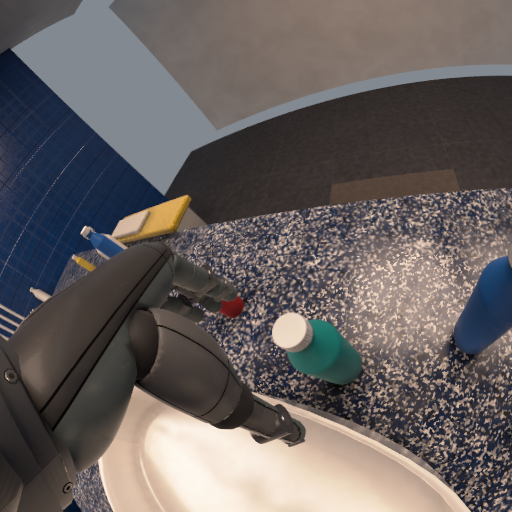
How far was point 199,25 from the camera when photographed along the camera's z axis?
2186 millimetres

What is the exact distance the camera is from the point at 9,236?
1300 millimetres

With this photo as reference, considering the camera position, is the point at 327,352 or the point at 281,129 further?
the point at 281,129

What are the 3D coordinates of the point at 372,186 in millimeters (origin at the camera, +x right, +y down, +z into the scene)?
(787, -469, 1565)

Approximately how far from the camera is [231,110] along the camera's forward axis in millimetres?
3334

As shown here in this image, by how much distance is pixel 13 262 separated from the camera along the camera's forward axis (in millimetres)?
1326

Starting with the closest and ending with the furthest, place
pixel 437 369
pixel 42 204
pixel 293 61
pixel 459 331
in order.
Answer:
pixel 459 331
pixel 437 369
pixel 42 204
pixel 293 61

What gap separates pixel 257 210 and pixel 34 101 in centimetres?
229.0

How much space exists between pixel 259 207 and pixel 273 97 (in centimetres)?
197.6

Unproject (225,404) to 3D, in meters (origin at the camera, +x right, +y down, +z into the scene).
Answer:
(-0.013, 0.061, 0.093)

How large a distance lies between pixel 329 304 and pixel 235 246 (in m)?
0.291

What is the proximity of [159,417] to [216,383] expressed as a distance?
47.7 cm

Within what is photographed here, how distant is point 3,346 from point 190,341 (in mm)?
62

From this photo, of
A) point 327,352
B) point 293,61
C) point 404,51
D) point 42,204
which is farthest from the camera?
point 293,61

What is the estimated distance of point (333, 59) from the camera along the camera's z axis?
2291mm

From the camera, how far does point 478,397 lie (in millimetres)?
214

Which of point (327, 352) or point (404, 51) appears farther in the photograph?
point (404, 51)

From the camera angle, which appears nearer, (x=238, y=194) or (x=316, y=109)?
(x=238, y=194)

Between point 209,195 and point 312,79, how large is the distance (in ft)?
6.443

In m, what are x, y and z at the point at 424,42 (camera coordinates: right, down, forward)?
(1.856, -2.351, 1.671)

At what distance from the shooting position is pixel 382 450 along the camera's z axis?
0.540 ft

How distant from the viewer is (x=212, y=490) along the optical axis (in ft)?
1.021

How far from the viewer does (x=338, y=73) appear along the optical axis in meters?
2.437
